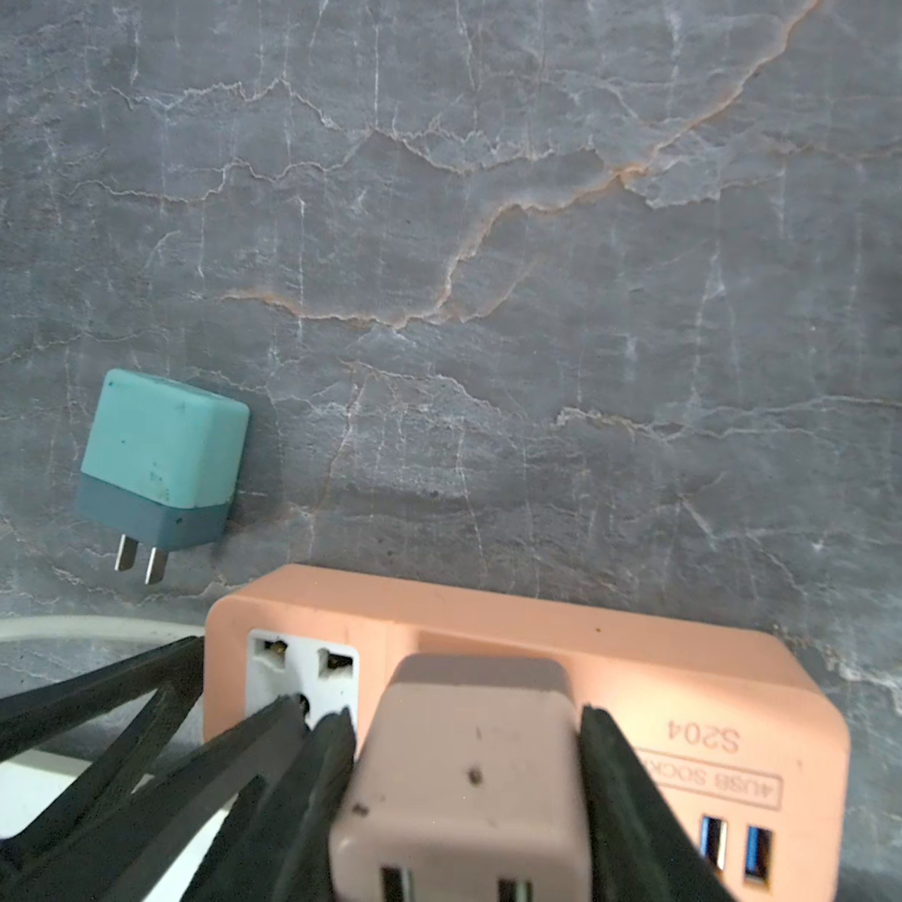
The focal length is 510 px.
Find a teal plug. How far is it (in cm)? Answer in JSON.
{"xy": [169, 434], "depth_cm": 15.2}
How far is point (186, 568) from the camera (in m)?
0.182
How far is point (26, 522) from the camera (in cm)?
19.9
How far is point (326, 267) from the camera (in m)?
0.168
